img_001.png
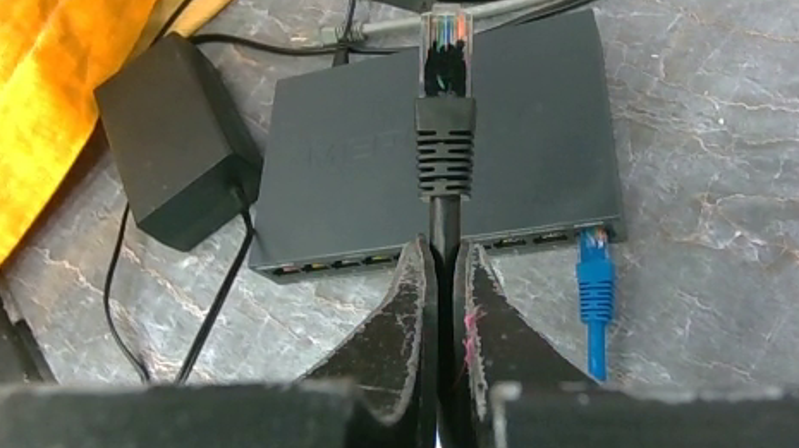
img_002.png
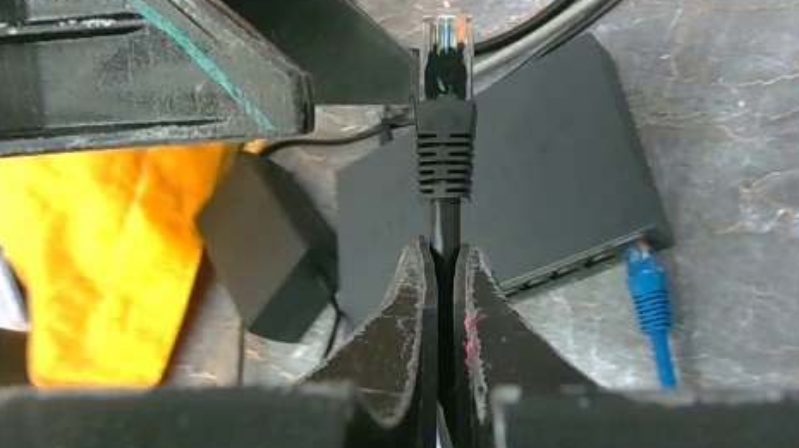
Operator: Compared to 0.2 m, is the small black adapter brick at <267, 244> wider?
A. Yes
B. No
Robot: B
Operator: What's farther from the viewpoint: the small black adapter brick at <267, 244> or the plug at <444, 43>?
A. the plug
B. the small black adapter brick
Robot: B
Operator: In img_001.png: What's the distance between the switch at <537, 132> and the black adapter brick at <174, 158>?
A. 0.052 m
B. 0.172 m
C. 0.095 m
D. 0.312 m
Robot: B
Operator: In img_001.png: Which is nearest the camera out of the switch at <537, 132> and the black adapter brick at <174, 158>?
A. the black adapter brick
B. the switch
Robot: B
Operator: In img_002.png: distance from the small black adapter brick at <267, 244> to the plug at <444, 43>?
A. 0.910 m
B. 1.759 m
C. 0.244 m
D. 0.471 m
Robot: C
